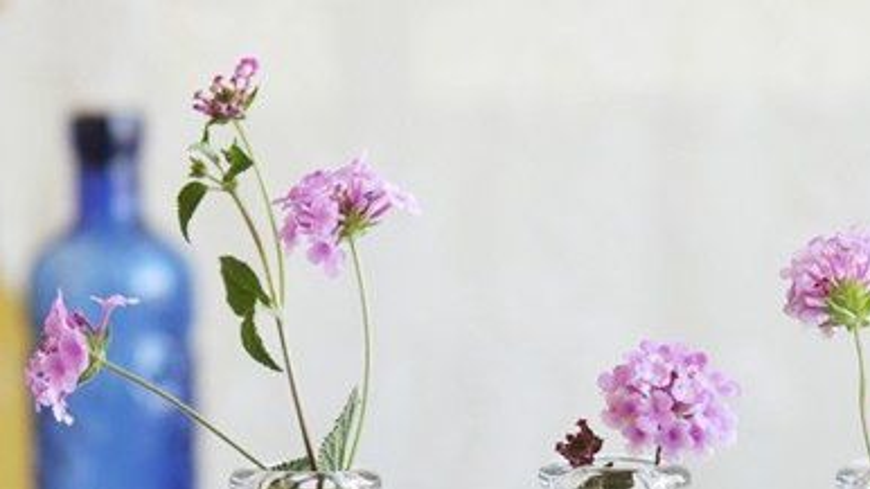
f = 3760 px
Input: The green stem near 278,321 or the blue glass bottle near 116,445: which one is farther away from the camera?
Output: blue glass bottle
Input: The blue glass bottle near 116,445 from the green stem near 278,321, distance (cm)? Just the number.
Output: 58.8
